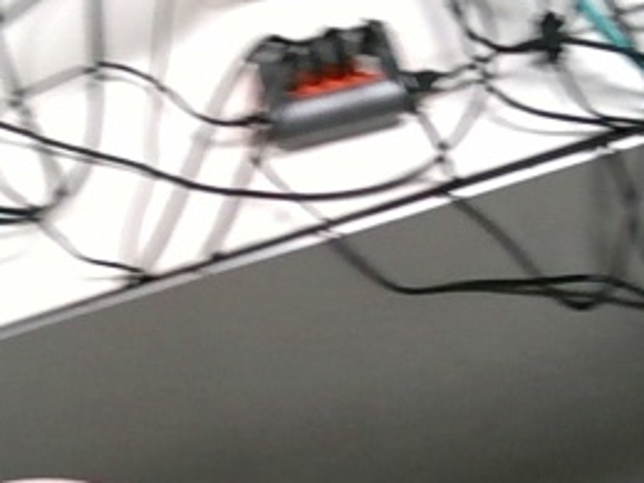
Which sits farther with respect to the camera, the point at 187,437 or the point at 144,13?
the point at 144,13

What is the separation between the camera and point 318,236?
2.000ft

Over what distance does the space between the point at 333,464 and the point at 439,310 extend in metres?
0.115

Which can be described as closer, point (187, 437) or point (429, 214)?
point (187, 437)

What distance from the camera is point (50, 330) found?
58.4 centimetres

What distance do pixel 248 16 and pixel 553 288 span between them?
10.53 inches

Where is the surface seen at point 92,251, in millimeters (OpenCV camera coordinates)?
(-144, 7, 604)

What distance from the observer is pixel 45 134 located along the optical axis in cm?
62.8

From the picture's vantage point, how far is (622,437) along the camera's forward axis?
566mm

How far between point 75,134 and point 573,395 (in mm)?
354

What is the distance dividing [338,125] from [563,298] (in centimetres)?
17.7

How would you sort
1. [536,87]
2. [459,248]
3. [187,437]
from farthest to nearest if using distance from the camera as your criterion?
[536,87]
[459,248]
[187,437]

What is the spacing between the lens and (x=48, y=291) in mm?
595

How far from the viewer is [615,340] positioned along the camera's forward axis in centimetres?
58.7

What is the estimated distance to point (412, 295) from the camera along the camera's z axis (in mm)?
595

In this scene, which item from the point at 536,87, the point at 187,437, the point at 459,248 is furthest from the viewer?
the point at 536,87

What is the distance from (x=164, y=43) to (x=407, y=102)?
165 mm

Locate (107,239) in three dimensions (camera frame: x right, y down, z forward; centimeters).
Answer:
(-13.5, -0.1, 60.6)

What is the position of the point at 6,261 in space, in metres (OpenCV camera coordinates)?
(-0.199, 0.013, 0.600)

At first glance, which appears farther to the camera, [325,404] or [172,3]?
[172,3]

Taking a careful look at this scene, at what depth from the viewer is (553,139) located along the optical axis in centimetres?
63.4

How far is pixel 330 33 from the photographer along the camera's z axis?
634 mm

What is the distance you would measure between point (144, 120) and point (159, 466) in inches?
8.86
